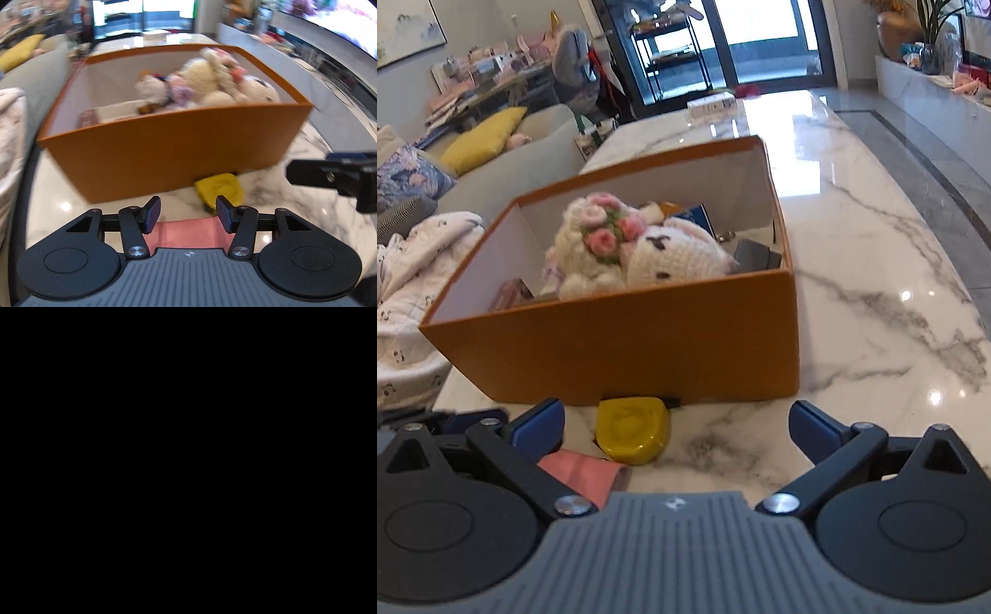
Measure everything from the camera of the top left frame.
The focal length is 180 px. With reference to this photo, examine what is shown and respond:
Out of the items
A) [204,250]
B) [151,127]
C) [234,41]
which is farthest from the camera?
[234,41]

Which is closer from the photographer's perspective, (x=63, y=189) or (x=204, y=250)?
(x=204, y=250)

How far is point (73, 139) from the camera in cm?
11.5

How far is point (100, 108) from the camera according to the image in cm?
31.0

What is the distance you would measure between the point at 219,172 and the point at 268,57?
5.348ft

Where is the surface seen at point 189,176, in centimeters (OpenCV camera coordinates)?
(0.0, 2.1, 20.2)

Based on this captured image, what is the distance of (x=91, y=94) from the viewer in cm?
27.8

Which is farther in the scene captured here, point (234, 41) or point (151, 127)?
point (234, 41)

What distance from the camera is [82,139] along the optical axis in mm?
119

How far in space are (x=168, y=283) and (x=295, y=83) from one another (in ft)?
4.904

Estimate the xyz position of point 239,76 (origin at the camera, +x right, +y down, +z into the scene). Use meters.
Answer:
(0.048, -0.077, 0.151)

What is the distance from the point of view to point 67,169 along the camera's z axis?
0.135m

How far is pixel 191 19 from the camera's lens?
2183 millimetres

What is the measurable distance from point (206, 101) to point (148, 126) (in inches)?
2.26

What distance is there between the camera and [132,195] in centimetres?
20.0

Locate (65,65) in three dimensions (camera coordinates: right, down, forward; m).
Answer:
(-0.917, -0.680, 0.922)

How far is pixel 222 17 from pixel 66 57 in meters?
2.292

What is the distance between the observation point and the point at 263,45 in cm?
133.0

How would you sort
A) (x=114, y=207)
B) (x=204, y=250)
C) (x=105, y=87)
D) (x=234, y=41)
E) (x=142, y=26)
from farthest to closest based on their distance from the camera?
(x=142, y=26) > (x=234, y=41) > (x=105, y=87) > (x=114, y=207) > (x=204, y=250)

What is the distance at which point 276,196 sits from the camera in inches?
8.64

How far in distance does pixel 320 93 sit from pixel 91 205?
1.339m

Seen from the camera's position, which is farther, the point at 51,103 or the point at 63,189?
the point at 51,103

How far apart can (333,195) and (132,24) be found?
2839mm
